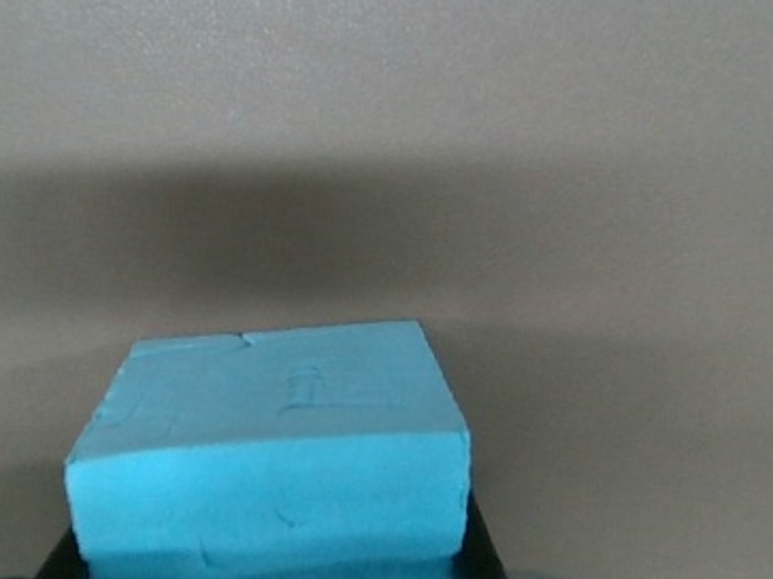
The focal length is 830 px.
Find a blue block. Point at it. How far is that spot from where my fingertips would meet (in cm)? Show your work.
Where the fingertips would meet: pixel (284, 525), depth ≈ 16.4 cm
Blue block: pixel (267, 482), depth ≈ 12.4 cm
Ahead = object depth - fingertip depth = 12.4 - 16.4 = -4.0 cm
Right of the fingertips ≈ 0.0 cm
Down from the fingertips ≈ -2.2 cm
Straight-line distance = sqrt(ahead^2 + right^2 + down^2) = sqrt((-4.0)^2 + 0.0^2 + (-2.2)^2) = 4.6 cm
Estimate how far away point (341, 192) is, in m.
0.175
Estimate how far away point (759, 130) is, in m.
0.182
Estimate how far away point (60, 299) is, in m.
0.174
